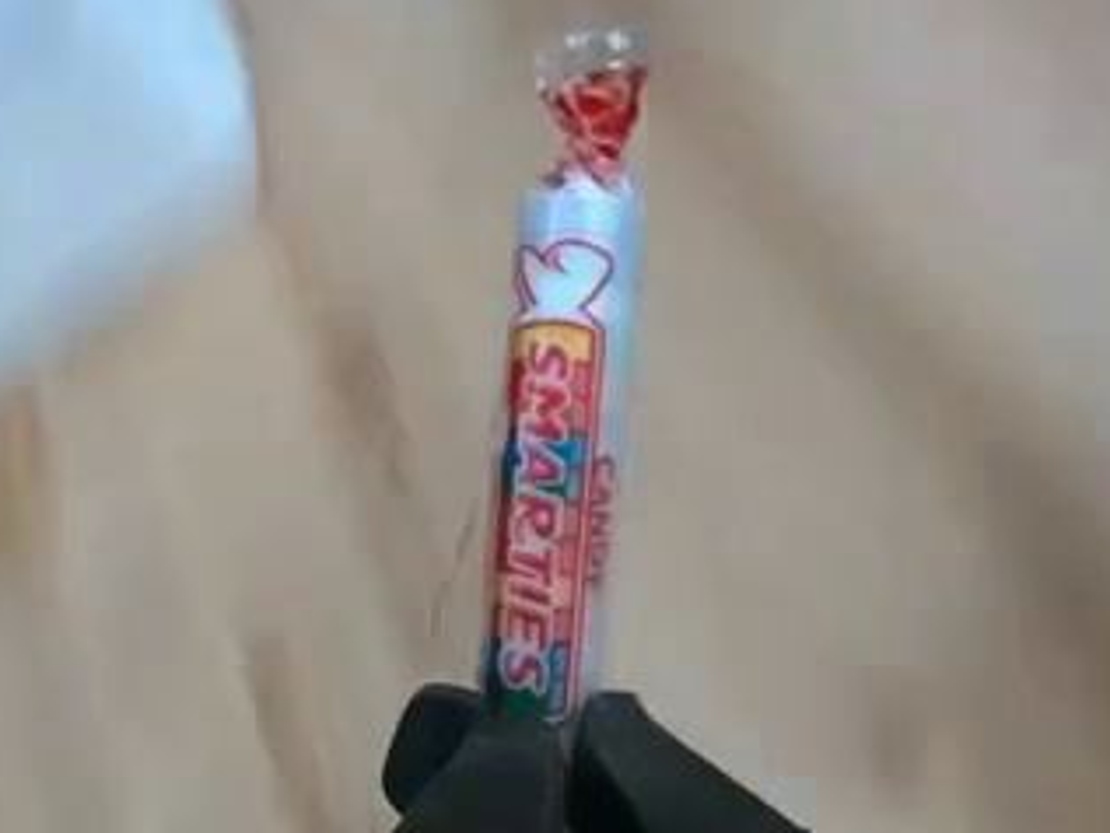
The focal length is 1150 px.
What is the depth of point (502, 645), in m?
0.102
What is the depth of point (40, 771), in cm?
31.1
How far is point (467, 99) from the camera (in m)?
0.307
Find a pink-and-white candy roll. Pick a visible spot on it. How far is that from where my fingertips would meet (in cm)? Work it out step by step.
Where the fingertips would meet: pixel (583, 756), depth ~ 10.9 cm
Pink-and-white candy roll: pixel (576, 274), depth ~ 9.9 cm
Forward = object depth - fingertip depth = 9.9 - 10.9 = -1.0 cm
Right of the fingertips ~ -0.2 cm
Down from the fingertips ~ -4.3 cm
Total distance = sqrt(forward**2 + right**2 + down**2) = sqrt((-1.0)**2 + (-0.2)**2 + (-4.3)**2) = 4.4 cm
